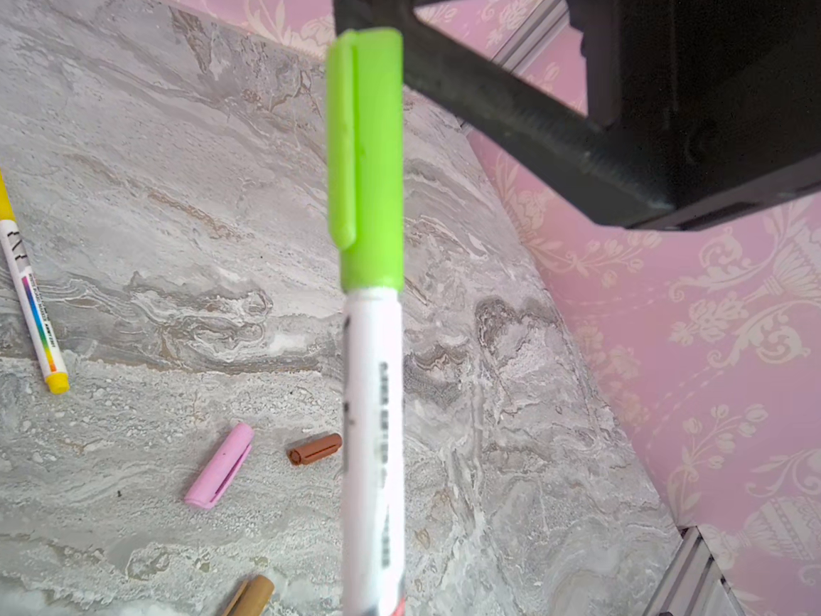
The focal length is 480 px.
In the real world, how wide is the lime green cap, in cm? Reply in plain English.
The real width of the lime green cap is roughly 1.2 cm.
Tell me how long the lime green cap is, end to end. Give it in cm. Reply in plain English.
The physical length of the lime green cap comes to roughly 4.0 cm.
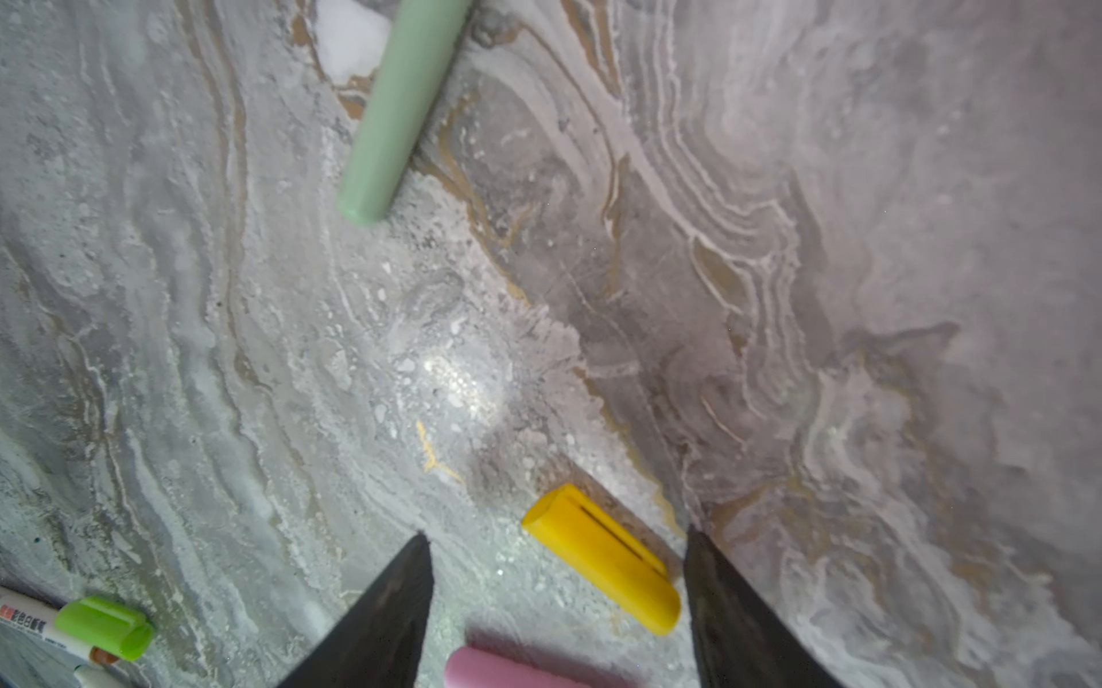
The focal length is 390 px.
Tell me how long the yellow cap @ (564, 522) is, end to end. Give it in cm. Reply in plain English.
The physical length of the yellow cap @ (564, 522) comes to roughly 4.2 cm.
